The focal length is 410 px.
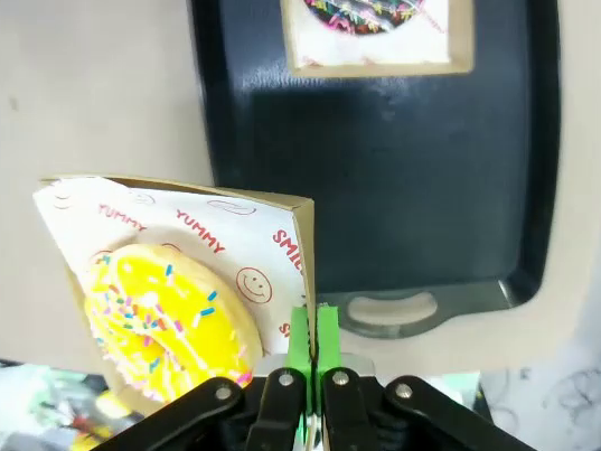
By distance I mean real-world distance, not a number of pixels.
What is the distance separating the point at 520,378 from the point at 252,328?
6.157ft

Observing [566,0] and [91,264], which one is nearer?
[91,264]

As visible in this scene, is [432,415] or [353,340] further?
[353,340]

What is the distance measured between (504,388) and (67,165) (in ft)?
6.239

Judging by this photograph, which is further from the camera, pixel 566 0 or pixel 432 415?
pixel 566 0

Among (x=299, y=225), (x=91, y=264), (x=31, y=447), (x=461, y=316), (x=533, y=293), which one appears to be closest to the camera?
(x=299, y=225)

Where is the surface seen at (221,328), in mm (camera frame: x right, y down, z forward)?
(-31, 40, 151)

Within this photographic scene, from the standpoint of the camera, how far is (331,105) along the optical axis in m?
0.311

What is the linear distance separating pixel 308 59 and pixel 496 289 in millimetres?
273

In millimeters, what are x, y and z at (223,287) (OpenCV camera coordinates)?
(-30, 24, 153)

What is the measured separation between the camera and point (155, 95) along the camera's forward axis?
0.324 metres

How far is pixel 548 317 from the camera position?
0.384 meters

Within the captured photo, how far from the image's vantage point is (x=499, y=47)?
0.280 metres

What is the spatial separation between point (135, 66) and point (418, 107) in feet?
0.789

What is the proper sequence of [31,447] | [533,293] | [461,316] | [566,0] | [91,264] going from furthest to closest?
[31,447] → [461,316] → [533,293] → [566,0] → [91,264]

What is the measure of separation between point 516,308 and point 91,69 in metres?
0.455

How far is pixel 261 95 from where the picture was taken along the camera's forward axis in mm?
312

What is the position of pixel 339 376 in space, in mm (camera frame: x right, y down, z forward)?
(10, 41, 104)

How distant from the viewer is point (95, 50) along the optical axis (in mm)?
309

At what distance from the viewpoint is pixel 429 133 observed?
31.4 centimetres

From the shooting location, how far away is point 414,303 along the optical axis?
0.376 metres

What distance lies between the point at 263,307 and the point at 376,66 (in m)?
0.195

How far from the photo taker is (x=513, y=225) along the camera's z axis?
0.340 meters
